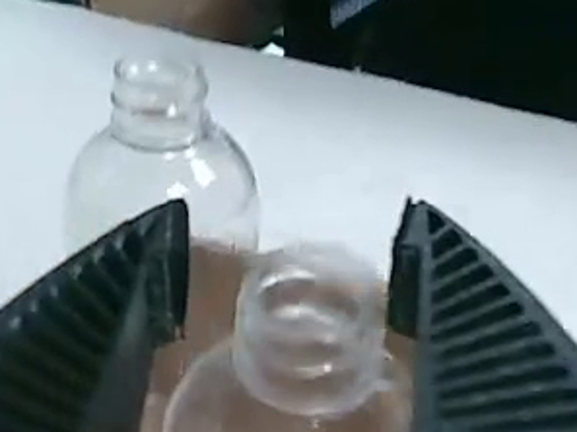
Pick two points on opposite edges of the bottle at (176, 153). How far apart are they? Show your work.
Physical size ≈ 3.5 cm
Edges: (79, 154), (240, 153)
Apparent size = sqrt((240 - 79)^2 + (154 - 153)^2) = 161 px
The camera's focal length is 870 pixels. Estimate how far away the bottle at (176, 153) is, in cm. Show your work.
Distance = focal length * physical size / apparent size = 870 * 3.5 / 161 = 18.9 cm
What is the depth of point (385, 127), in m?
0.405
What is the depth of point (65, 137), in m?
0.382
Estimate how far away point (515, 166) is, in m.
0.380
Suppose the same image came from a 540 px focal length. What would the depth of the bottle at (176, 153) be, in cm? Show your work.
Distance = focal length * physical size / apparent size = 540 * 3.5 / 161 = 11.7 cm
